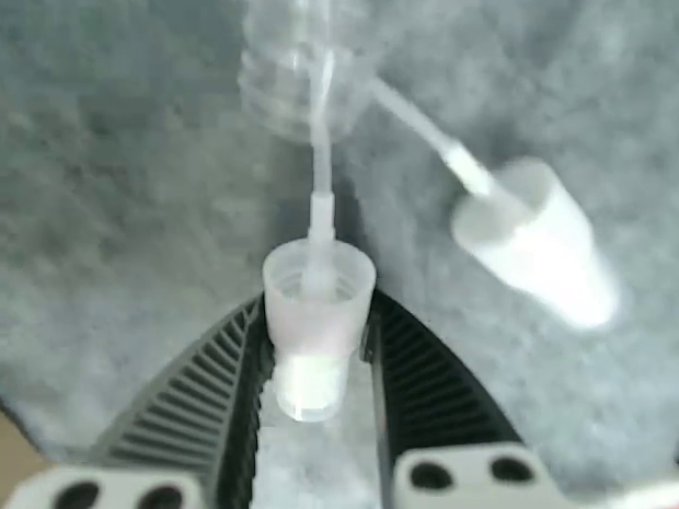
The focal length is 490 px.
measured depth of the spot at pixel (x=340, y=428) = 6.8 in.
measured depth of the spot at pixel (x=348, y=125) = 4.4 in.
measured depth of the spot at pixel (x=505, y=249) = 4.3 in.
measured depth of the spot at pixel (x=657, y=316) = 6.2 in.
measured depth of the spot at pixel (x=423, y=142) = 4.6 in.
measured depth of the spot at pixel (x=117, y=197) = 4.6 in.
